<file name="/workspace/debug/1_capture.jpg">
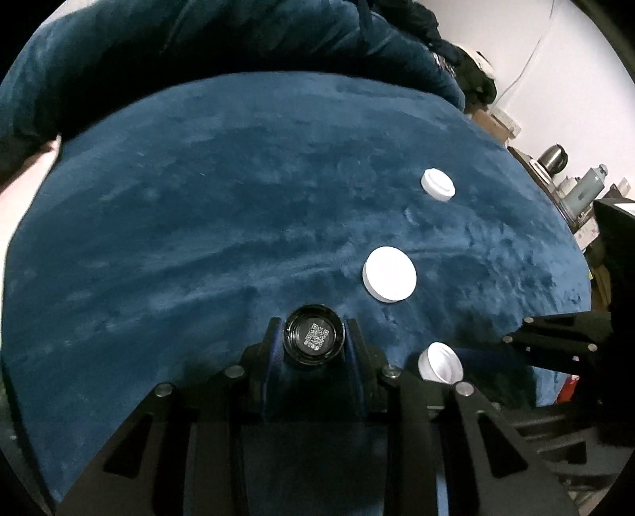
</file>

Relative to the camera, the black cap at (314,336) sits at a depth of 11.6 centimetres.
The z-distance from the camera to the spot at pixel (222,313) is 13.5 centimetres.
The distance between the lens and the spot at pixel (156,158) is 19.6 centimetres.
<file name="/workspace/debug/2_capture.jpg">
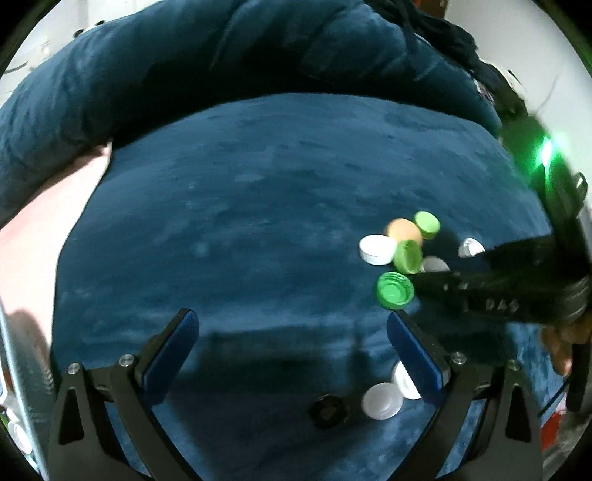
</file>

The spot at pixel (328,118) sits 34.7 centimetres from the camera.
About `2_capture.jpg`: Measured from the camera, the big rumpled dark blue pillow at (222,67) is 28.7 centimetres away.
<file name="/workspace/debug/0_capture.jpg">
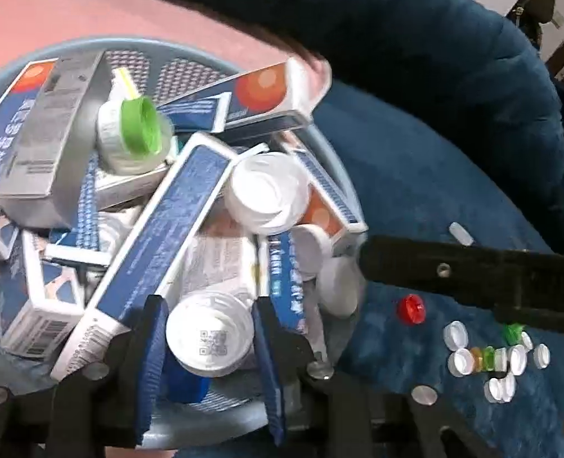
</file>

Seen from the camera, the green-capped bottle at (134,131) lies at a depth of 14.7 centimetres.
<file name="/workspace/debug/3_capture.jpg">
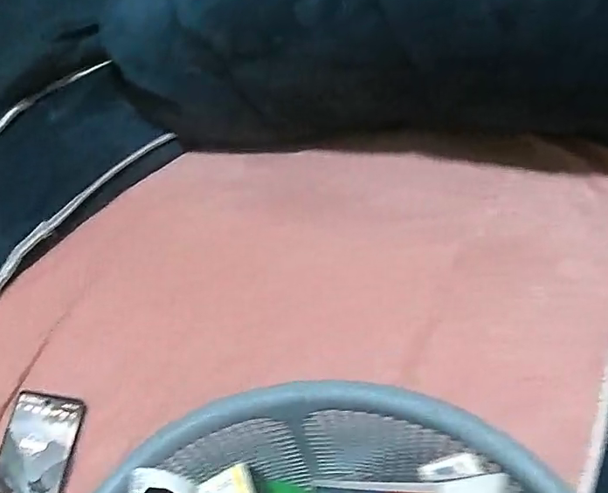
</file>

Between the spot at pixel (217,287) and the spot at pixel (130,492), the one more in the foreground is the spot at pixel (130,492).
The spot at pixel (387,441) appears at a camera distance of 22.6 centimetres.
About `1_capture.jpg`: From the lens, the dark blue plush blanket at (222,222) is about 16.1 centimetres away.
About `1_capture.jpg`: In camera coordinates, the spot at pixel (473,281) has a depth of 18.2 centimetres.
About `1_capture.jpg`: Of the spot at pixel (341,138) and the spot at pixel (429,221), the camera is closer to the spot at pixel (429,221).
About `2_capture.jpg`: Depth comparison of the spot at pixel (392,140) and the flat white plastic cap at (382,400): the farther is the spot at pixel (392,140).
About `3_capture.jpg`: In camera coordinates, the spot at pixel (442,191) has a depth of 44.9 centimetres.
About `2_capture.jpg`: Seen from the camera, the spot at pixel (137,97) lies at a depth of 24.8 centimetres.
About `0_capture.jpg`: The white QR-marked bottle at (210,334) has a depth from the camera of 11.1 centimetres.
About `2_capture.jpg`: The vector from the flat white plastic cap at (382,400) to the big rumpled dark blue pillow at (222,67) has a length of 48.7 centimetres.
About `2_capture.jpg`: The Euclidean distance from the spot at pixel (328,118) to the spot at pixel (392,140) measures 11.4 centimetres.
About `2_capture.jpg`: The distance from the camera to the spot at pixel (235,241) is 19.7 centimetres.
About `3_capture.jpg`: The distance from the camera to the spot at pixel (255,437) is 24.2 centimetres.
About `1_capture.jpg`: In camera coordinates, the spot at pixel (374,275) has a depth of 15.7 centimetres.
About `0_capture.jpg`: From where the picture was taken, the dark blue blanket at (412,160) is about 52.0 centimetres away.
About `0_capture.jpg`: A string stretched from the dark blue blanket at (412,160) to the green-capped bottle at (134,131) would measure 47.1 centimetres.
